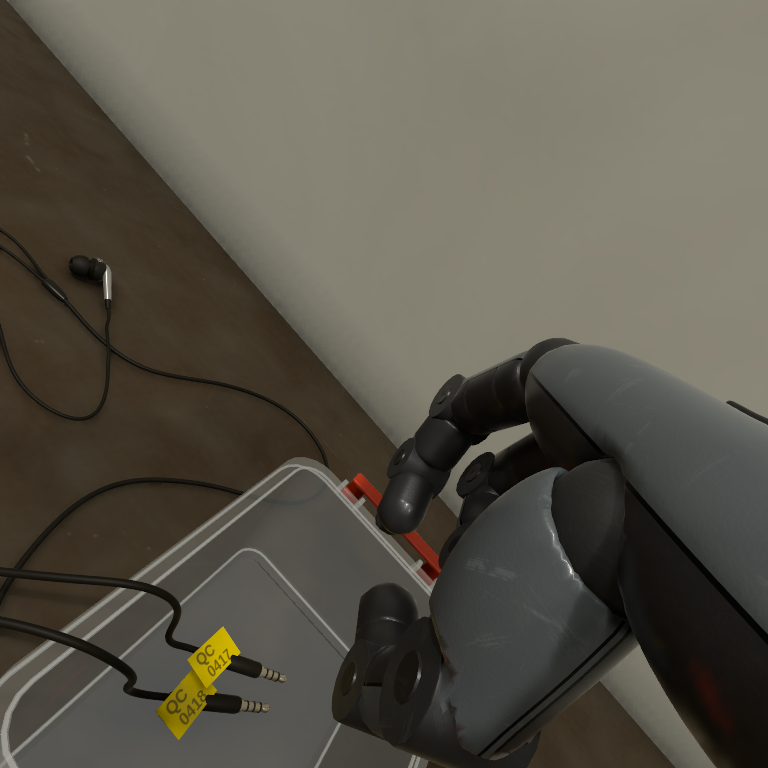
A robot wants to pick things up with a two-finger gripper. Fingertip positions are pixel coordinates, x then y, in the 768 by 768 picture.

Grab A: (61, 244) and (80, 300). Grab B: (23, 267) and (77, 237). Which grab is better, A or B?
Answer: A

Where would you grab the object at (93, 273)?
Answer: [[47, 265], [126, 291]]

